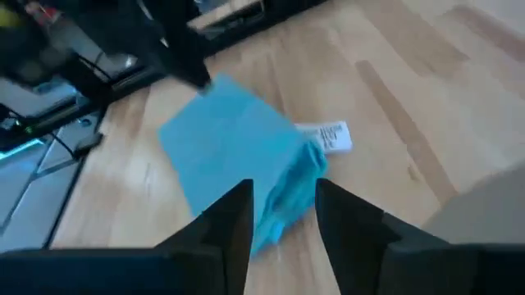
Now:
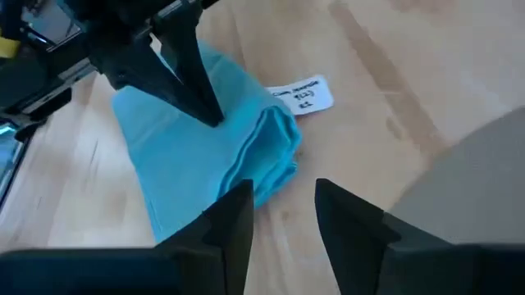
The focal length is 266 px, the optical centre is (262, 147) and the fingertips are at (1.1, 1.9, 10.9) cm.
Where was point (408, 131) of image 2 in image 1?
[425, 178]
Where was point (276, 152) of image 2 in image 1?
[309, 178]
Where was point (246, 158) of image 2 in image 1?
[286, 184]
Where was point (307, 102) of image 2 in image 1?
[330, 144]
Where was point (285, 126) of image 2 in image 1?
[316, 157]
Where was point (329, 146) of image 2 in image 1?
[352, 183]
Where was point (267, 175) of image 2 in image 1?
[301, 196]
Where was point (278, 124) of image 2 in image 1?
[311, 156]
